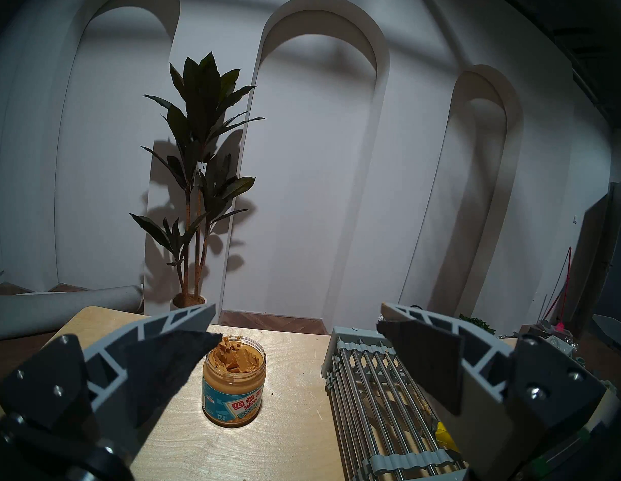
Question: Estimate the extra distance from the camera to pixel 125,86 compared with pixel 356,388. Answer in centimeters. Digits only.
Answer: 101

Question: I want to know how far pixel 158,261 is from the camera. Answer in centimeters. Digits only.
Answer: 144

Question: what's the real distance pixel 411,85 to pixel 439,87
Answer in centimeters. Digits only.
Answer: 21

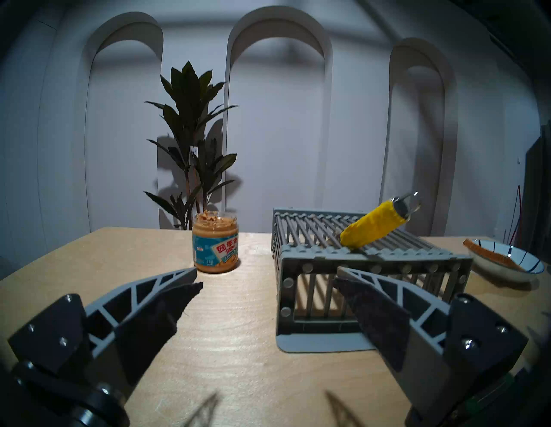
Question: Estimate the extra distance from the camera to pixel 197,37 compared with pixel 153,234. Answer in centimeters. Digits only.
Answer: 86

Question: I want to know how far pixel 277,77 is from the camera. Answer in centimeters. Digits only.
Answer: 163

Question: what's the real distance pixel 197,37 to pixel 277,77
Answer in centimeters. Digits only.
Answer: 68

